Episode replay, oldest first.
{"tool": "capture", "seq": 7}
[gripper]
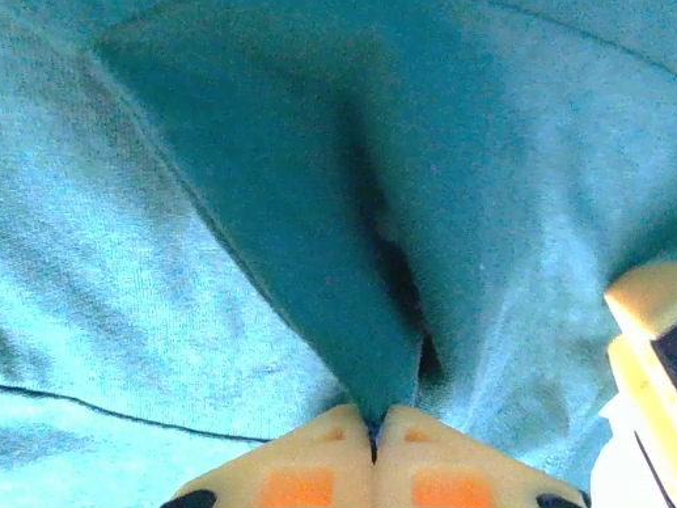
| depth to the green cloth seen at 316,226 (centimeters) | 11.3 |
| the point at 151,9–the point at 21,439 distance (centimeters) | 11.0 |
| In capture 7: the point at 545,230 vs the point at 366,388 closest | point at 366,388 |
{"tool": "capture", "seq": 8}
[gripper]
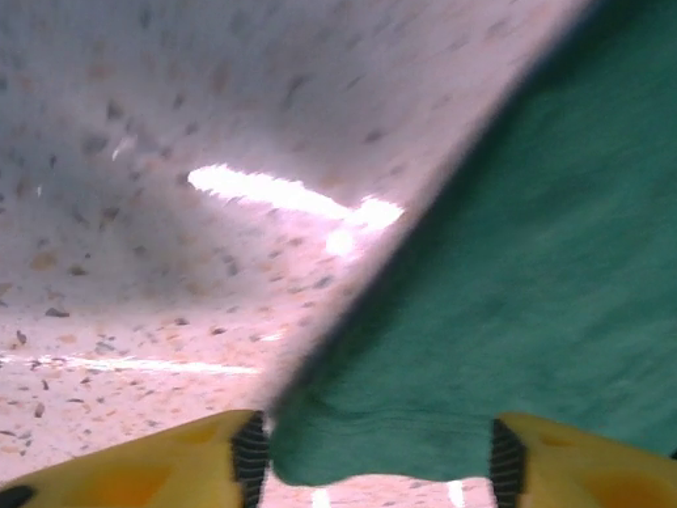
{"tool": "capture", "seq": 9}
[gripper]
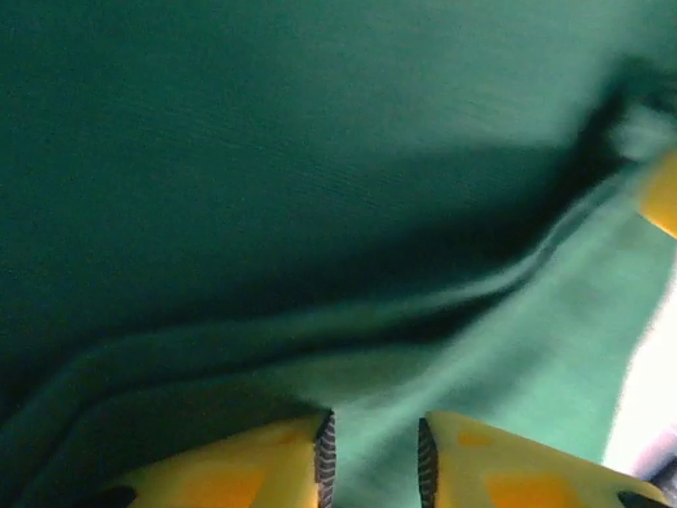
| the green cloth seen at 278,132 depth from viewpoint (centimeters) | 6.8 |
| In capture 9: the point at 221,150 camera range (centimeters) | 6.5 |
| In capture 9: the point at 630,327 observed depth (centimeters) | 15.8 |
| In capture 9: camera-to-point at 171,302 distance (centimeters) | 7.1 |
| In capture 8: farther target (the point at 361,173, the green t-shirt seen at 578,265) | green t-shirt seen at 578,265 |
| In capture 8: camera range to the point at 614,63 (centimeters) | 9.3 |
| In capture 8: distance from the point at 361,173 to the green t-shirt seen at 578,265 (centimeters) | 6.5 |
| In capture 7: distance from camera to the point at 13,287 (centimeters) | 10.9 |
